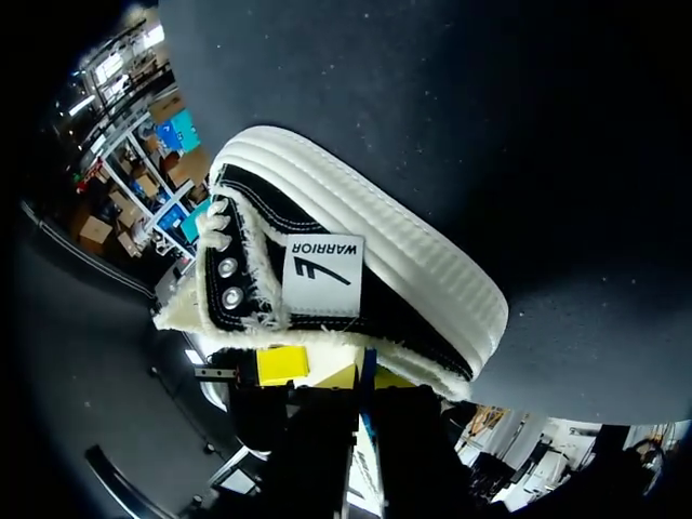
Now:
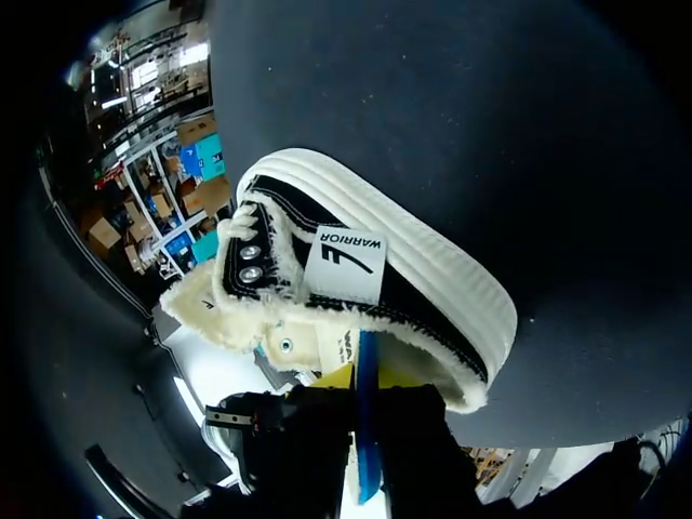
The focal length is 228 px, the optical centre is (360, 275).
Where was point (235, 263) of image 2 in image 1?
[215, 284]
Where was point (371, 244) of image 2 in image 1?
[346, 251]
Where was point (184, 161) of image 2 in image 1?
[163, 138]
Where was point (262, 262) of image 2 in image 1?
[241, 280]
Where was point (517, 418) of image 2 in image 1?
[509, 388]
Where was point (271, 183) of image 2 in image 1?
[240, 174]
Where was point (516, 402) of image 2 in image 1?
[507, 375]
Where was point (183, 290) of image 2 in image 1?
[175, 308]
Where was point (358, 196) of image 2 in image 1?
[331, 182]
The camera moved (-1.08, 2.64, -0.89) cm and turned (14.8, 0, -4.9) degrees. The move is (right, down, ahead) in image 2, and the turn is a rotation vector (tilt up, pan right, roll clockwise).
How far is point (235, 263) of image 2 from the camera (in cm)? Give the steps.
Same point in image 1: (215, 284)
Lens distortion: too large to triangulate
Estimated depth ≈ 10.1 cm
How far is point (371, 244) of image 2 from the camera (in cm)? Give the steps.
Same point in image 1: (346, 251)
Lens distortion: small
Without the rotation = (346, 251) rotated by (-14.8, 0, 4.9) degrees = (345, 309)
Disparity in y = 309 − 244 = 65 px
Pixels from centre = 309 − 275 = 34 px
Depth = (focal length × move down − pixels from centre × move ahead) / disparity = (228 × 2.64 − 34 × (-0.89)) / 65 = (601.92 − (-30.26)) / 65 = 632.18 / 65 = 9.7 cm
